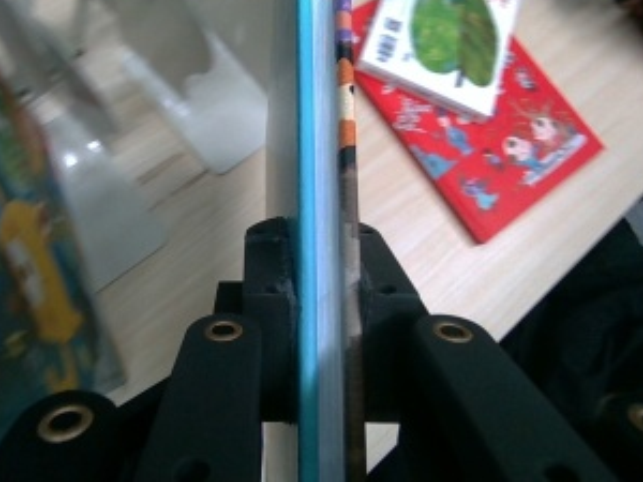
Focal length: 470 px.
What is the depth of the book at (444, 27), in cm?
45.2
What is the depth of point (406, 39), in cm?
42.3
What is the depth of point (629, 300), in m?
0.48
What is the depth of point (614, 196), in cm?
44.9
